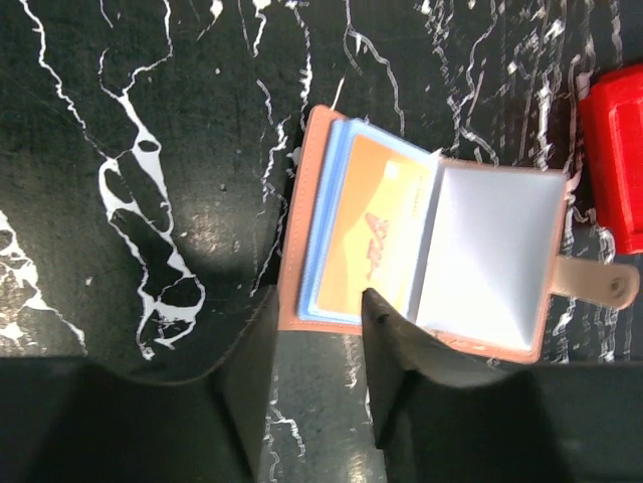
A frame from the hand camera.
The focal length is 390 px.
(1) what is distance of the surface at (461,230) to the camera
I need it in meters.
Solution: 0.207 meters
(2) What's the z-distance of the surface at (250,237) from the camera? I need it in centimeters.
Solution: 17.8 centimeters
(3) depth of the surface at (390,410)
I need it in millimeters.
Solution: 85 millimeters
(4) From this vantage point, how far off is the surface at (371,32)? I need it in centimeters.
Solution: 20.0 centimeters
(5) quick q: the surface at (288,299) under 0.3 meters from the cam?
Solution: Yes
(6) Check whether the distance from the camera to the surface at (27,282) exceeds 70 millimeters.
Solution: Yes
